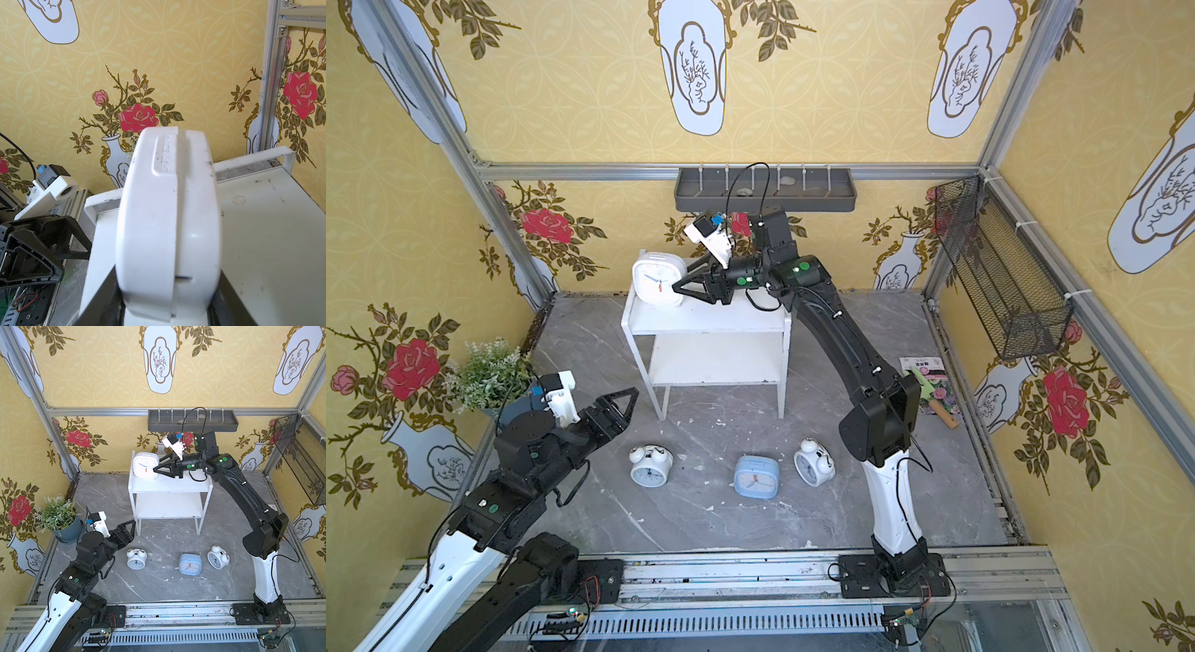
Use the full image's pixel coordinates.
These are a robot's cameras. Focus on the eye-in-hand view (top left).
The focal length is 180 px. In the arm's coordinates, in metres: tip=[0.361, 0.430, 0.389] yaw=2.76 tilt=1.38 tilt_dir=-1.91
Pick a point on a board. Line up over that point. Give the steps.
Board: pixel (277, 226)
Where the gripper would land: (163, 268)
Gap right in the image ≈ 0.085 m
Gap up in the image ≈ 0.046 m
Image right, in the arm's axes = (cos(yaw), sin(yaw)) = (cos(2.76), sin(2.76)) = (-0.928, 0.372)
Image up, in the arm's axes = (-sin(yaw), cos(yaw)) = (-0.372, -0.928)
Move = gap right * image right + gap up * image up = 0.085 * (-0.928, 0.372) + 0.046 * (-0.372, -0.928) = (-0.096, -0.011) m
Target = tip + move = (0.361, 0.430) + (-0.096, -0.011) = (0.265, 0.419) m
Length of the move = sqrt((-0.096)^2 + (-0.011)^2) = 0.097 m
Lined up to begin with (within 0.02 m)? 0.097 >= 0.02, so no
